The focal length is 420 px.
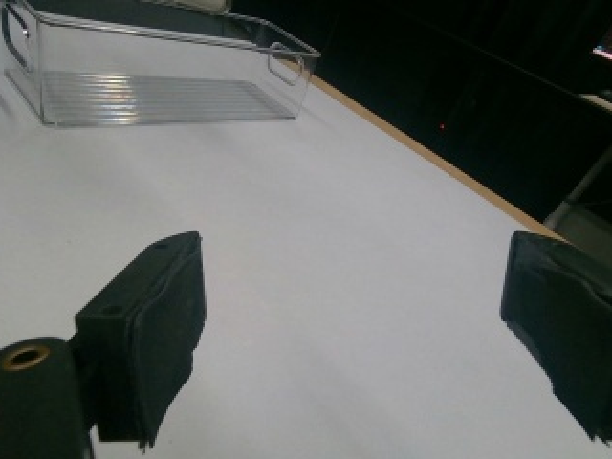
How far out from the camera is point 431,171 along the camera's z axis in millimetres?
473

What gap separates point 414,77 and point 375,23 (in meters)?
0.230

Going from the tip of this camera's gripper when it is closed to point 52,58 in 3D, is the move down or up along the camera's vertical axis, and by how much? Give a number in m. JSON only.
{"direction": "up", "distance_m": 0.121}

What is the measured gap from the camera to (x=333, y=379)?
0.203 meters

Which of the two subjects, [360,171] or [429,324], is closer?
[429,324]

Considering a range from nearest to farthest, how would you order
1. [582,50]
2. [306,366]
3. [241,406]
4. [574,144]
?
1. [241,406]
2. [306,366]
3. [582,50]
4. [574,144]

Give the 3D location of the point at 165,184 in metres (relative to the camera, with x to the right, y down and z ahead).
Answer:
(-0.096, -0.031, 0.286)

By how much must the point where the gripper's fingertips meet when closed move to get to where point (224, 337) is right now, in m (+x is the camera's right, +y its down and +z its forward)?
(-0.051, 0.044, 0.090)

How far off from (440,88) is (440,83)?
0.066 feet

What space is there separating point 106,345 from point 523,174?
1859 millimetres

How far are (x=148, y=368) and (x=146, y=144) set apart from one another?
11.12 inches

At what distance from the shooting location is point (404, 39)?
56.88 inches

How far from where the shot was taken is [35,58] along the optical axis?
0.895 ft

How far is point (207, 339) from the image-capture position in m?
0.199

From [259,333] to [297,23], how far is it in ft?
4.785

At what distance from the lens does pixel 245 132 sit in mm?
394

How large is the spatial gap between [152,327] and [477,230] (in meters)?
0.374

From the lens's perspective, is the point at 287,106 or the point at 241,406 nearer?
the point at 241,406

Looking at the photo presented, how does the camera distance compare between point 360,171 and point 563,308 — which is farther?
point 360,171

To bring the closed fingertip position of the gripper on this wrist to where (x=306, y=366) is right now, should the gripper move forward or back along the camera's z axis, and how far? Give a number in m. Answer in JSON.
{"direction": "forward", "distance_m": 0.093}

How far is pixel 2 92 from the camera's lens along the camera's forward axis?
312 mm

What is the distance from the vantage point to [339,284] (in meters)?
0.263

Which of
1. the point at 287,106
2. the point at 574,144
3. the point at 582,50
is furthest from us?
the point at 574,144

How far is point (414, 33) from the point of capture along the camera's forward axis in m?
1.202

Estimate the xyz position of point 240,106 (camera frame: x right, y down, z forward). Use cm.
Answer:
(-6.8, -12.8, 43.2)

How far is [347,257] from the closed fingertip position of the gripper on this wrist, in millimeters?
177

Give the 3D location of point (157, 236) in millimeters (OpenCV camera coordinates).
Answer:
(-86, 4, 244)
